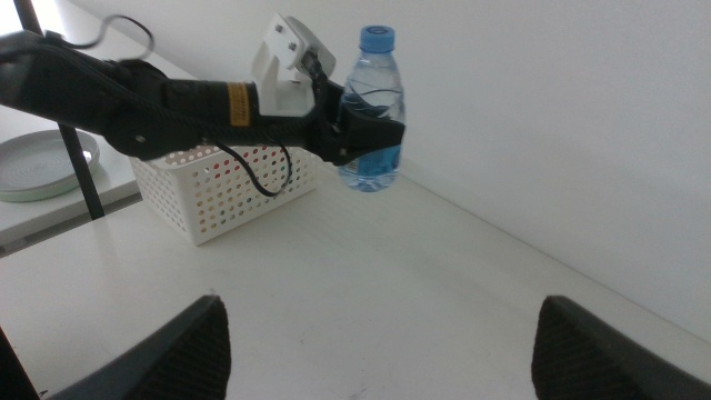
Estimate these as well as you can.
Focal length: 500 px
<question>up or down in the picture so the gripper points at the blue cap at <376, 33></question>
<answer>up</answer>
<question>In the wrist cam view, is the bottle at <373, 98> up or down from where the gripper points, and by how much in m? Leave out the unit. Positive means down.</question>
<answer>-0.006</answer>
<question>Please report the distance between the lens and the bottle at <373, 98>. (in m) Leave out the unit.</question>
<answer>0.441</answer>
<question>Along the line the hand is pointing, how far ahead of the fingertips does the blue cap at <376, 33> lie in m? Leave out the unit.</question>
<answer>0.352</answer>
